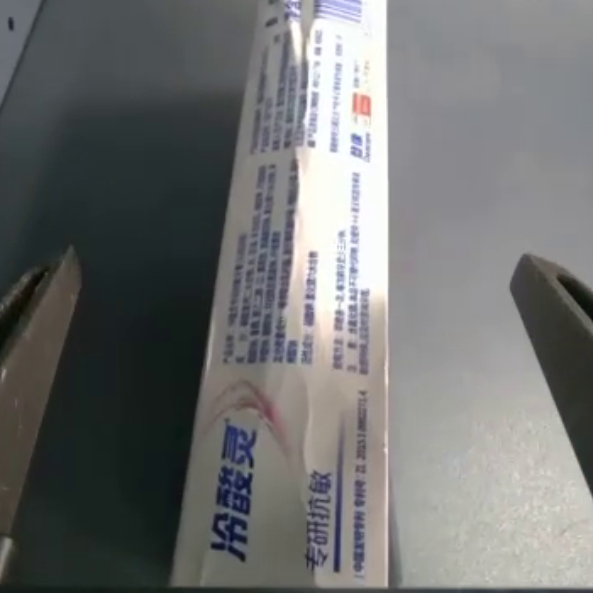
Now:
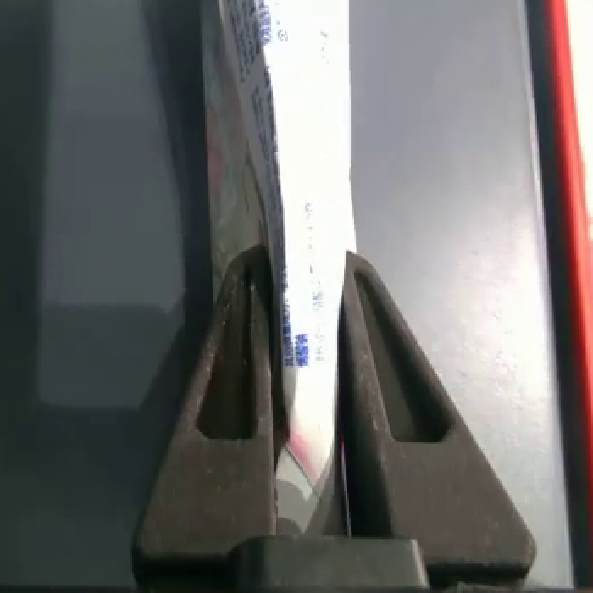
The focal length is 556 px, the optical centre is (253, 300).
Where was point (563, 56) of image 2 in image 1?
out of view
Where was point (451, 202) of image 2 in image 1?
out of view
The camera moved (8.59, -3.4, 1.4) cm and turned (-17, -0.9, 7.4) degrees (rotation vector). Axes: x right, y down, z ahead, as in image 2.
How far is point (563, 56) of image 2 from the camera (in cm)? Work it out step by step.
Match in image 1: out of view, so can't triangulate
Depth ≈ 16.5 cm
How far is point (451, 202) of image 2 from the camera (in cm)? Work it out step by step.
Match in image 1: out of view, so can't triangulate
Depth ≈ 15.6 cm
